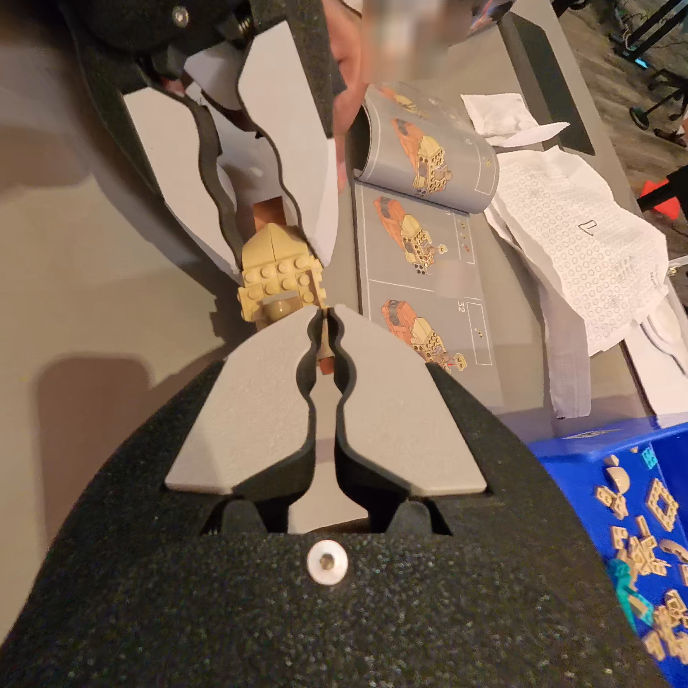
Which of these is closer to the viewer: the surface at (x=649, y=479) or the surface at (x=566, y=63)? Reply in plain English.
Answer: The surface at (x=649, y=479) is closest.
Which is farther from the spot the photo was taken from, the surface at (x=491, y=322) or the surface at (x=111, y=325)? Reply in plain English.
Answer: Looks like the surface at (x=491, y=322).
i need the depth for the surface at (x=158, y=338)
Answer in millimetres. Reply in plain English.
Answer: Close to 182 millimeters.
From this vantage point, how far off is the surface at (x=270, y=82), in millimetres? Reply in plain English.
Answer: The depth is 123 millimeters.
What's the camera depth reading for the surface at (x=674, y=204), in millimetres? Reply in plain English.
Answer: 2715 millimeters, roughly.
